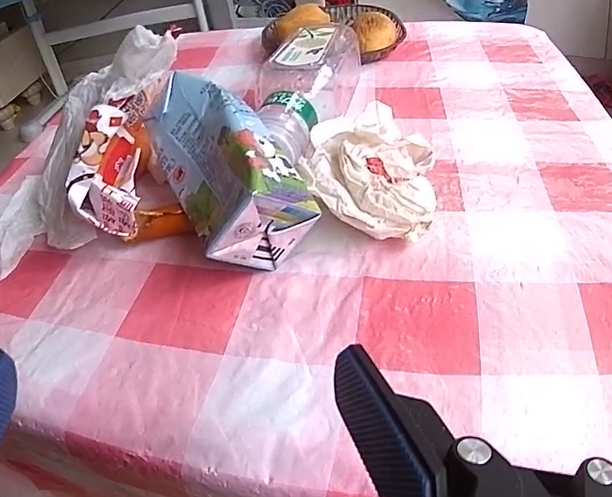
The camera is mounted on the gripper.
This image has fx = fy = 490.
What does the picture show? A robot gripper is in front of a table with a red and white checkered cloth, holding a crushed carton, a clear plastic bottle, crumpled wrappers and bags, and a basket of bread-like items.
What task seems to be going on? Clearing trash off a table
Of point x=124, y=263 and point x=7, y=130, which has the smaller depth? point x=124, y=263
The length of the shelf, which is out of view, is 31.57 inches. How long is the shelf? The shelf is 31.57 inches long.
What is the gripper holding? Nothing
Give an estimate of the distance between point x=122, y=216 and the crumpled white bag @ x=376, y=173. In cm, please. 13.6 cm
